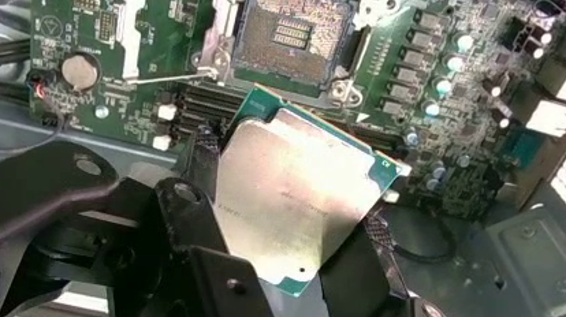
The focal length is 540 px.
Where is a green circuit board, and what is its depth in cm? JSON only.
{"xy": [397, 73], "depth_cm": 30.8}
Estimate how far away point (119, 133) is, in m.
0.340
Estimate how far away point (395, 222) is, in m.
0.349
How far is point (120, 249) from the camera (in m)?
0.112
